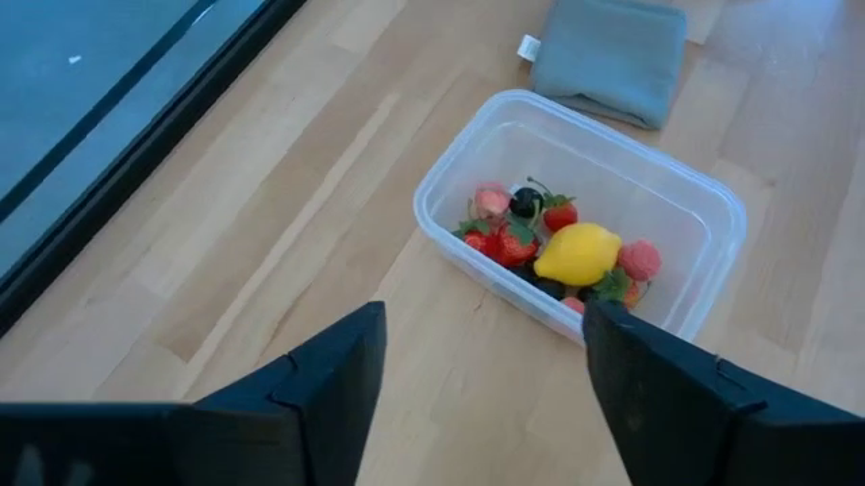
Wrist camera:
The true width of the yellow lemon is 1.8 inches.
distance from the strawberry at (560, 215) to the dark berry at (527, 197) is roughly 1.1 inches
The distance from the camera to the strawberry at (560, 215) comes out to 13.0 inches.
